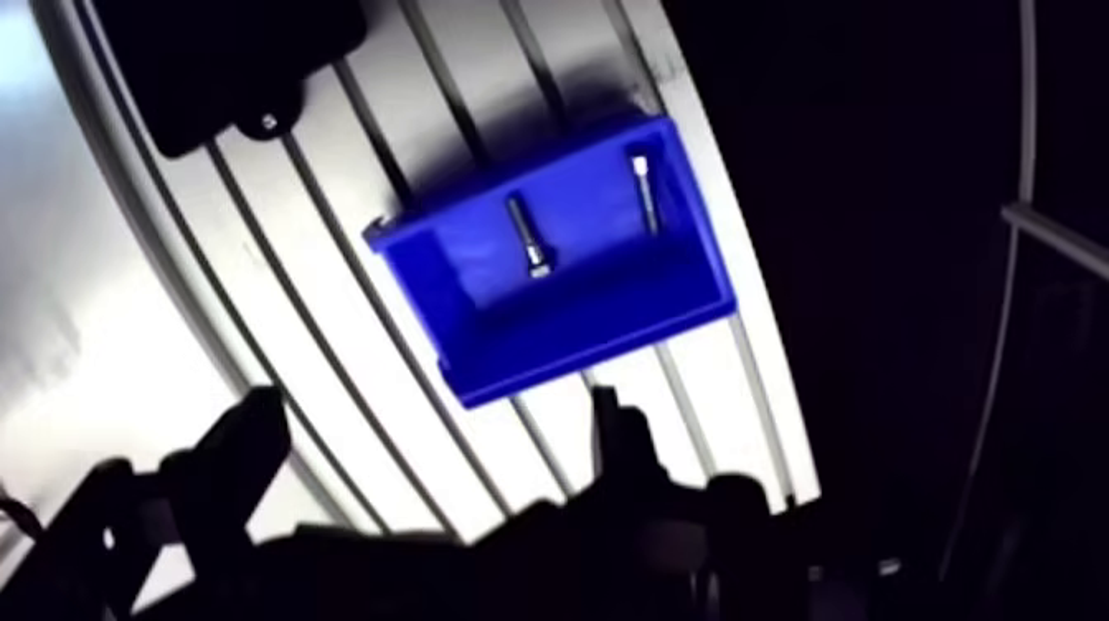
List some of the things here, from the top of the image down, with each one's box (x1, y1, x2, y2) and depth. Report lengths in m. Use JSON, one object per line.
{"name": "black plastic part", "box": [92, 0, 366, 157], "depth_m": 0.307}
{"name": "blue plastic bin", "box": [366, 117, 736, 408], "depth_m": 0.354}
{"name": "metal bolt", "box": [632, 155, 660, 236], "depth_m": 0.327}
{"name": "metal bolt", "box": [507, 195, 551, 279], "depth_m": 0.353}

